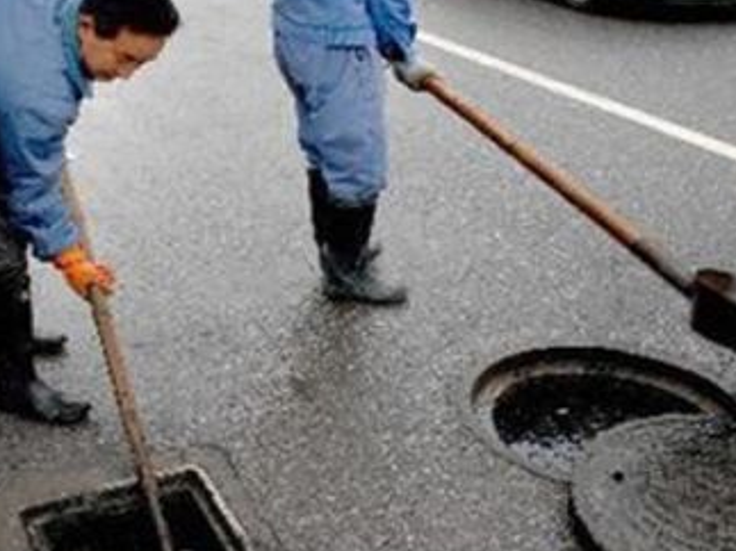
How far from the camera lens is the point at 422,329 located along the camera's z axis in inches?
156

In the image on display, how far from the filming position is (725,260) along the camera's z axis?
183 inches

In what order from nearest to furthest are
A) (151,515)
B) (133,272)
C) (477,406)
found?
(151,515)
(477,406)
(133,272)

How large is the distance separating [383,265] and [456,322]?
546mm

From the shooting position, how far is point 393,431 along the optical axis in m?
3.33

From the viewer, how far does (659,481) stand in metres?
3.11

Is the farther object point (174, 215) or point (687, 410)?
point (174, 215)

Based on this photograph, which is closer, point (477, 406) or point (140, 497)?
point (140, 497)

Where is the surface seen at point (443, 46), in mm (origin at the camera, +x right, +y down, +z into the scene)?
(520, -1585, 7984)

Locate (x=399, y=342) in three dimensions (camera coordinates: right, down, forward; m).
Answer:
(0.11, 0.22, 3.86)

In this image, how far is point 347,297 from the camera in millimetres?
4142

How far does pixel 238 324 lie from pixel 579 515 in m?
1.44

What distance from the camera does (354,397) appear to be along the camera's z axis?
3509 millimetres

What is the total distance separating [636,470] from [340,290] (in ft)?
4.51

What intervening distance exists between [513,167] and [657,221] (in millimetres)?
823

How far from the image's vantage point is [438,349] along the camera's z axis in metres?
3.82

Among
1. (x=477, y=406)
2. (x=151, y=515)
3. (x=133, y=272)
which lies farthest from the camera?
(x=133, y=272)

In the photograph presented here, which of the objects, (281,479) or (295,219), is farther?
(295,219)

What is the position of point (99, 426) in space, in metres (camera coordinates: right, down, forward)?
(-0.77, 0.43, 3.27)

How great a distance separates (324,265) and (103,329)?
4.74 feet

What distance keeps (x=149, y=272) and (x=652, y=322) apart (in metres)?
1.82

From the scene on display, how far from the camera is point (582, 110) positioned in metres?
6.54

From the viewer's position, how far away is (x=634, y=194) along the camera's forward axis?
5.28 m
